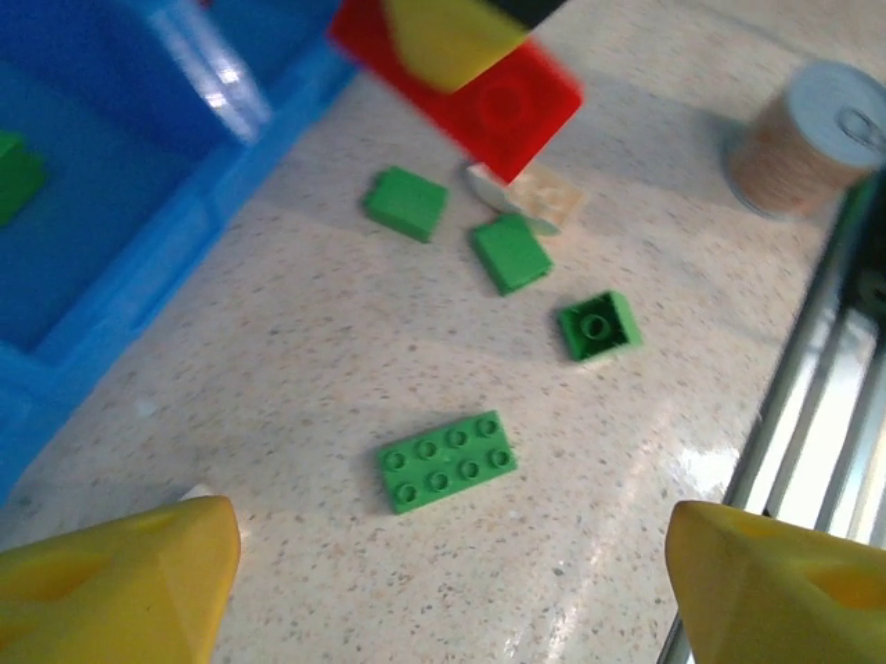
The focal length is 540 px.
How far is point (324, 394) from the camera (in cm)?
28.2
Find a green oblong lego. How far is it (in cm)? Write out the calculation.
Pixel: (446, 461)
Opposite edges: (384, 483), (505, 436)
Size in the image = √((505 - 384)² + (483 - 436)²) = 130 px
Actual size ≈ 6.3 cm
Distance from the camera = focal length · actual size / size in the image = 540 · 6.3 / 130 = 26.2 cm
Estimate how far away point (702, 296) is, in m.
0.332
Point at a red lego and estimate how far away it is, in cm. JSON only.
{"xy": [478, 91], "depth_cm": 14.3}
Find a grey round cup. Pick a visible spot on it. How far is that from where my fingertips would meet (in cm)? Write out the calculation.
Where the fingertips would meet: pixel (450, 529), depth ≈ 9.3 cm
Grey round cup: pixel (810, 139), depth ≈ 30.5 cm
Forward = object depth - fingertip depth = 30.5 - 9.3 = 21.2 cm
Right of the fingertips ≈ 20.9 cm
Down from the fingertips ≈ -14.4 cm
Distance = √(forward² + right² + down²) = √(21.2² + 20.9² + (-14.4)²) = 33.1 cm
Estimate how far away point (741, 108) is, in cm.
38.7
